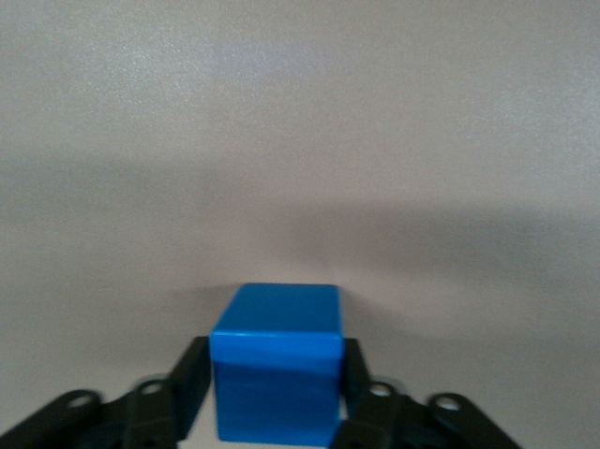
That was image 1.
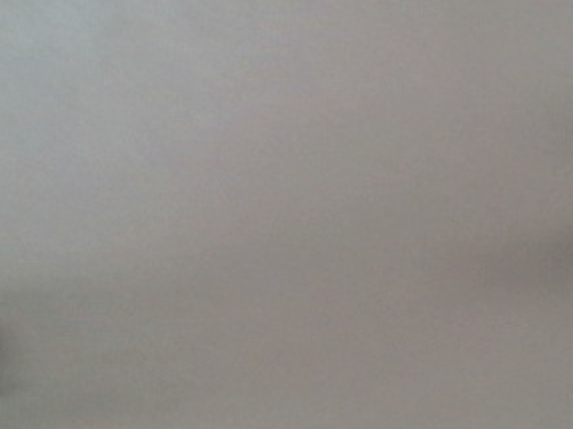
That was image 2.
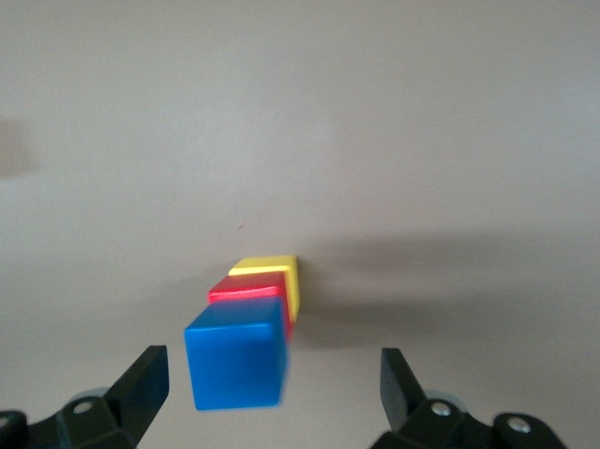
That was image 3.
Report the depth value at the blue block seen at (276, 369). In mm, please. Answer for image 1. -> 133
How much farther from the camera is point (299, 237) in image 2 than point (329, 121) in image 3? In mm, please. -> 217
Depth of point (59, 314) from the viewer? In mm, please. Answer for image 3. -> 361
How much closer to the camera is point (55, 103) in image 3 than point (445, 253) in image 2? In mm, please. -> 186
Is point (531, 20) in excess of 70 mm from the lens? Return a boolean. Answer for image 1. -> true
